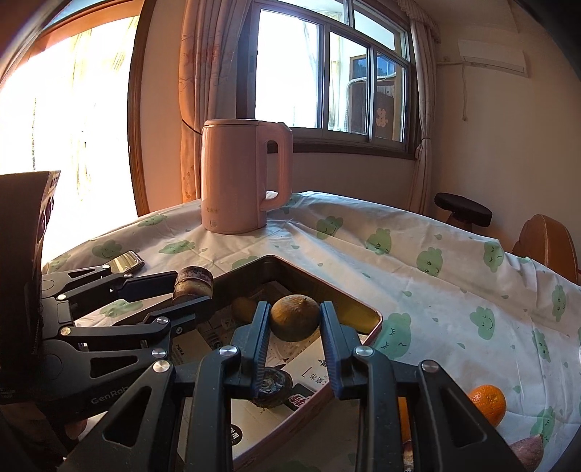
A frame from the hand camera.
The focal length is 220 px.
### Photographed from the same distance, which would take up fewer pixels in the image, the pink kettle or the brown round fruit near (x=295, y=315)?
The brown round fruit

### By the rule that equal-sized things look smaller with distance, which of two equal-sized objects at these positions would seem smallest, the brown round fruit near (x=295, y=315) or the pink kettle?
The pink kettle

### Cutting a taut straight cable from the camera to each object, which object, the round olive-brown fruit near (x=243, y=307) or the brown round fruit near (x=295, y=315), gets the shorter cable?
The brown round fruit

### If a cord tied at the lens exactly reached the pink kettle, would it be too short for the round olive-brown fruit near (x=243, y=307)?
No

